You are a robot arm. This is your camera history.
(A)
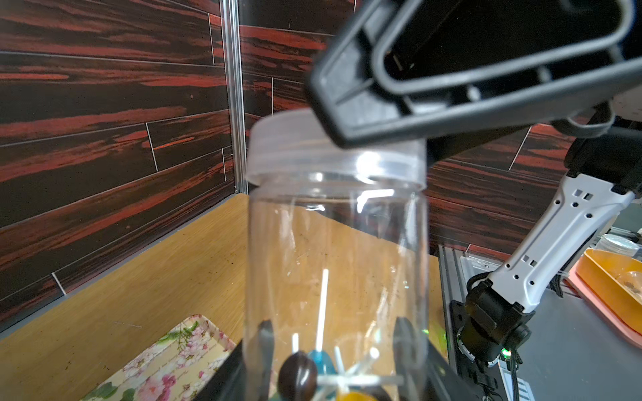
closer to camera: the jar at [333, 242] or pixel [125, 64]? jar at [333, 242]
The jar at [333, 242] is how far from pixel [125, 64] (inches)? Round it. 24
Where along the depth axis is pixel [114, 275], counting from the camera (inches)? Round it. 18
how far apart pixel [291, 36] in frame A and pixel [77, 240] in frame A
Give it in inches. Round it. 25
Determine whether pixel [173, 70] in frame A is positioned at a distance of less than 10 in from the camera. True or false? false
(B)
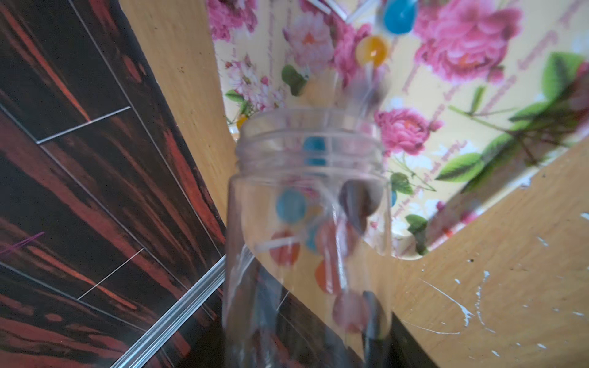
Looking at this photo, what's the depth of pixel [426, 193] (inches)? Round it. 5
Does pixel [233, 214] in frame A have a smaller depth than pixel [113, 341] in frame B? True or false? false
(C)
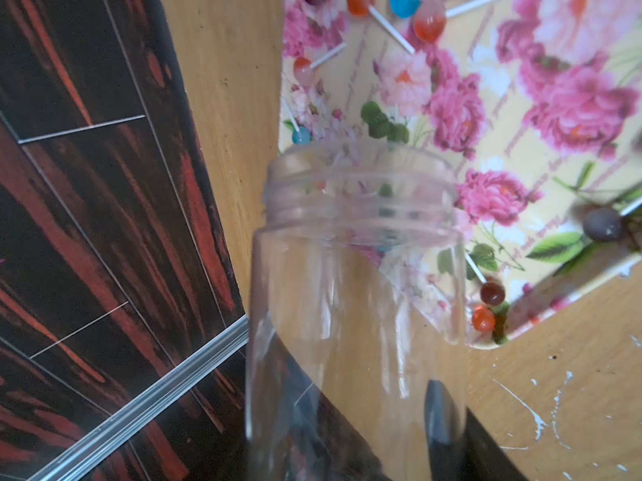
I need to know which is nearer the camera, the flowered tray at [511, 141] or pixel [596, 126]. pixel [596, 126]
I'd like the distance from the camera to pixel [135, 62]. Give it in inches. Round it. 12
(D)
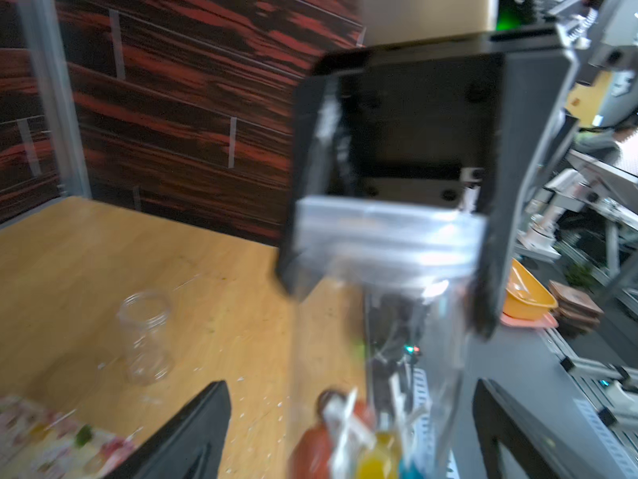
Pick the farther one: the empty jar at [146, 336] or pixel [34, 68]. pixel [34, 68]
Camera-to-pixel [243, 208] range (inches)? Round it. 28
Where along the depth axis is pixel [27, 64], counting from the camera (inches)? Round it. 22
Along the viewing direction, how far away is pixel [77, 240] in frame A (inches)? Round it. 17
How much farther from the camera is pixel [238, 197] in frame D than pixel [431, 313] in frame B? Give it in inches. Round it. 20
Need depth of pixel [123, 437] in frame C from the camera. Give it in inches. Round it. 20
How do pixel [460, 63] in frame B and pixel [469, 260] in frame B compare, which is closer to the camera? pixel [460, 63] in frame B
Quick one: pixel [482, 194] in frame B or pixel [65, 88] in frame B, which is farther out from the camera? pixel [65, 88] in frame B
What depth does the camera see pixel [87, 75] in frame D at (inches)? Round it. 24
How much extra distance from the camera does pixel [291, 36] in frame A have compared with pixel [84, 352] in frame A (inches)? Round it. 10
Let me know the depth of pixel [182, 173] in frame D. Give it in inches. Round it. 27
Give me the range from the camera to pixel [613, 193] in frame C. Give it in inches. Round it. 4
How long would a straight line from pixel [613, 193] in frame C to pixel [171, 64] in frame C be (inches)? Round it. 16
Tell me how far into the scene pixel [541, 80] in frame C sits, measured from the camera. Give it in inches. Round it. 4
